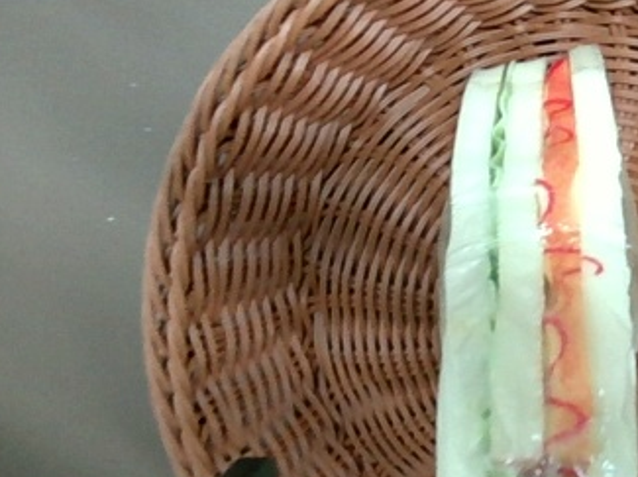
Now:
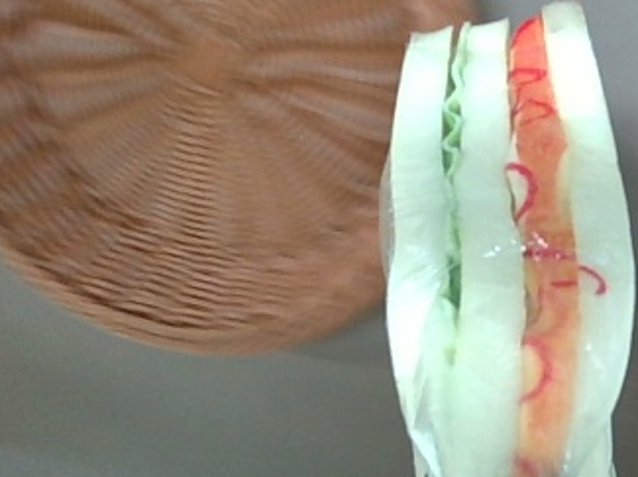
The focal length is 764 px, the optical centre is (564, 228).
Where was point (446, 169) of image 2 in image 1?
moved
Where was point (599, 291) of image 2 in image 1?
moved
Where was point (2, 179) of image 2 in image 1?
[228, 372]
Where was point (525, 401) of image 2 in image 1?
moved
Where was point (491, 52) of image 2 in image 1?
moved
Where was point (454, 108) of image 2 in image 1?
moved
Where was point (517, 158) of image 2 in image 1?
moved
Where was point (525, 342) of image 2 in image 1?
moved
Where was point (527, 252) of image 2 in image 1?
moved
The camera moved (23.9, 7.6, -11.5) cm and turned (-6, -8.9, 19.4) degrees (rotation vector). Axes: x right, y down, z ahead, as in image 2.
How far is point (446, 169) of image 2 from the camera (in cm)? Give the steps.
In image 1: it moved, so can't triangulate
Depth ≈ 15.6 cm
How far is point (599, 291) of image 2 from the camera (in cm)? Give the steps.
In image 1: it moved, so can't triangulate
Depth ≈ 14.1 cm
